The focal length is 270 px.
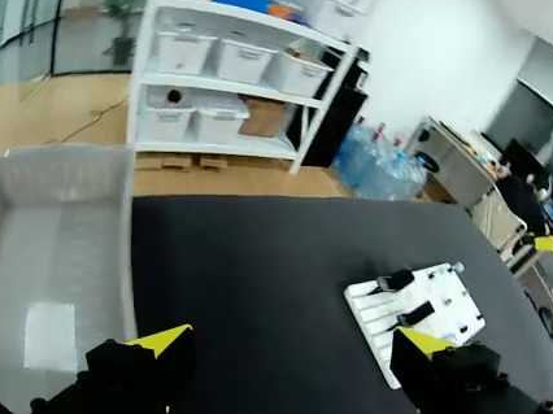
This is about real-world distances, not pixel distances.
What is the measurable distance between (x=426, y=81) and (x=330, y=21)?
1423 millimetres

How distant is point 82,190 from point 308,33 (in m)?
1.406

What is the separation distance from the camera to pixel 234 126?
5.214ft

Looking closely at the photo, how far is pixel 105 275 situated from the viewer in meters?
0.253

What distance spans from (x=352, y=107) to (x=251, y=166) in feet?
2.760

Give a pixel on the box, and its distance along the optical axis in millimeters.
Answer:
(59, 264), 236 millimeters

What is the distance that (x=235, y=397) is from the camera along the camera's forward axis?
20.9cm

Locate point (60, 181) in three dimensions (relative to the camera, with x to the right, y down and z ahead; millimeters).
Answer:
(-292, -42, 283)

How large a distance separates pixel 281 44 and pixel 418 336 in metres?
1.988

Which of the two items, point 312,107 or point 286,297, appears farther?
point 312,107

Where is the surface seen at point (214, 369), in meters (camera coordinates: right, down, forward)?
(-0.062, 0.155, 0.226)

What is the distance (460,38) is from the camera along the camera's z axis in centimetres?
180.6

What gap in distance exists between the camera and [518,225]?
1.242 meters

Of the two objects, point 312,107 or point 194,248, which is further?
point 312,107

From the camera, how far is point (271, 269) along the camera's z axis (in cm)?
34.4

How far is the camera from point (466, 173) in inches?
94.75

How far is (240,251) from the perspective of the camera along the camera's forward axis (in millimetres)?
348

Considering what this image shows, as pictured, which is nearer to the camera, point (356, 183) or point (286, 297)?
point (286, 297)
